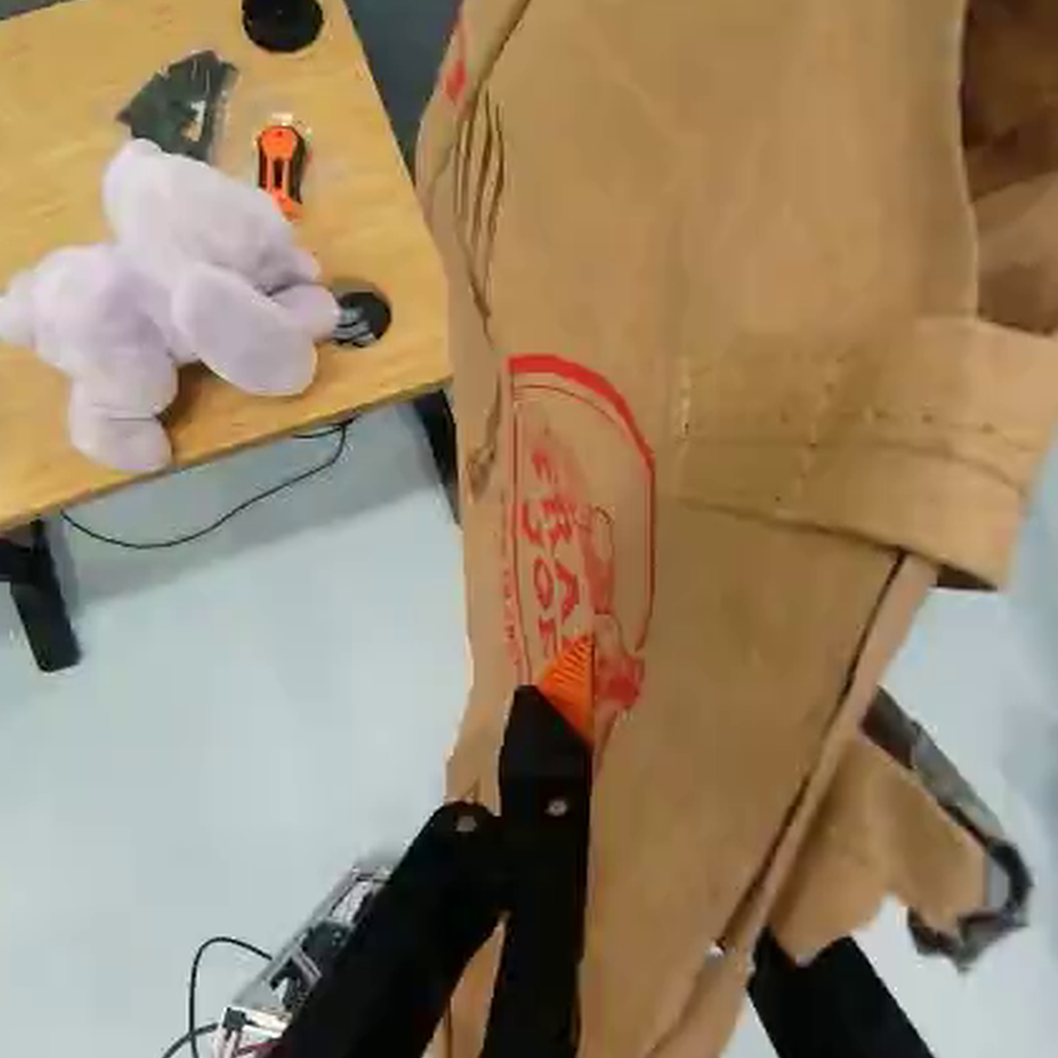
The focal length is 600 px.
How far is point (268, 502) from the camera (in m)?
1.33
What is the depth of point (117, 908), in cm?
118.0
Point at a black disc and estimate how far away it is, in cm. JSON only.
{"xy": [280, 8], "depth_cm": 69.3}
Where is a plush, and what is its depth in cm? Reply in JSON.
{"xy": [202, 278], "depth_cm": 48.5}
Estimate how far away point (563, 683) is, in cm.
15.4
